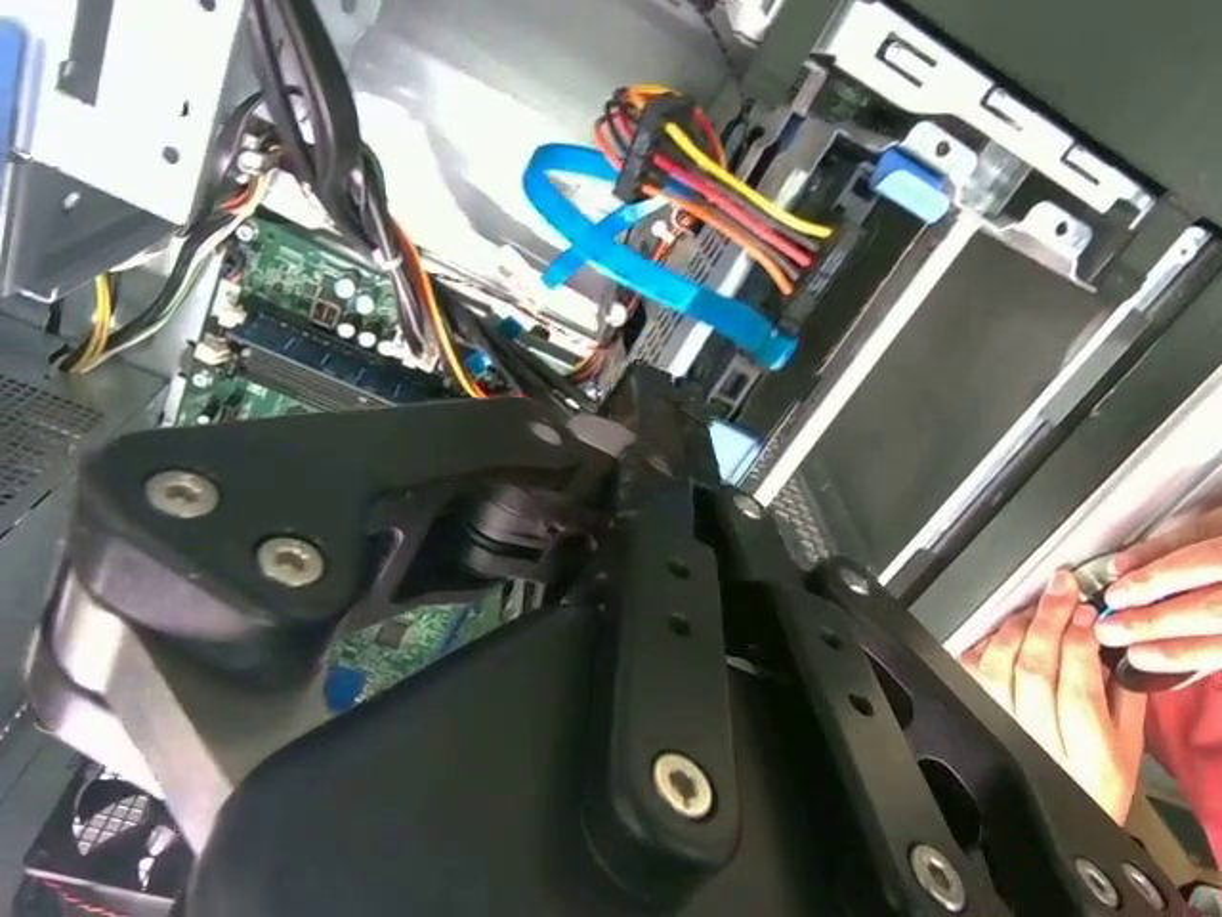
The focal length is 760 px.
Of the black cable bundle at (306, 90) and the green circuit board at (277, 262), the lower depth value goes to the black cable bundle.
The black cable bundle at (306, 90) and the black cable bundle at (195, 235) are 14.5 cm apart.
